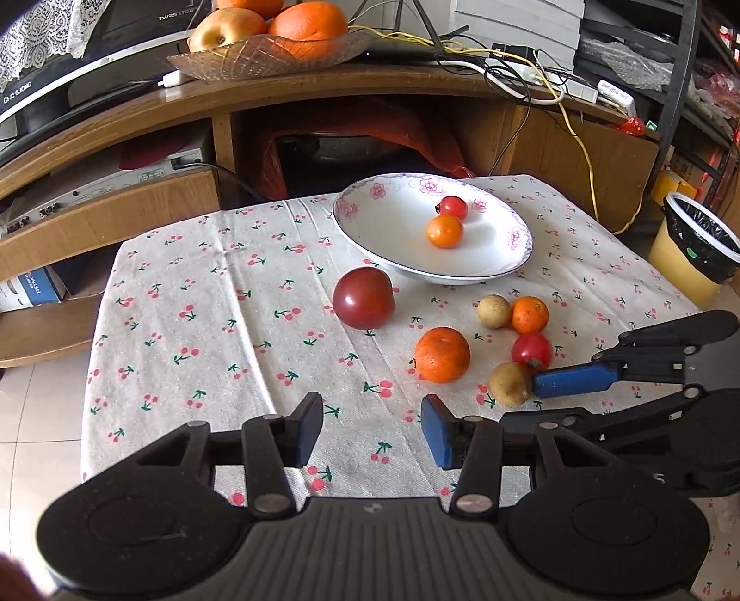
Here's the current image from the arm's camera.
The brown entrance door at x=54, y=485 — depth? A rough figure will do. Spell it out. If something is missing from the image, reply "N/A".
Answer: N/A
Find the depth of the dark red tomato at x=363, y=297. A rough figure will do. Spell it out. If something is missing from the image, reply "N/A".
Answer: Twenty-two centimetres.
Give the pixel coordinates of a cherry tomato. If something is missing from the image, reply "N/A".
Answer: x=453, y=207
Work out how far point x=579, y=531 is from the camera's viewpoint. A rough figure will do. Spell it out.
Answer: Five centimetres.
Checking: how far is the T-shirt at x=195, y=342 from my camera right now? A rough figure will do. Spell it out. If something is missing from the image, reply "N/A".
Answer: N/A
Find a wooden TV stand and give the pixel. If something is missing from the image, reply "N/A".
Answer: x=139, y=116
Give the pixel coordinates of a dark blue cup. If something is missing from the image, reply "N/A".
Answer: N/A
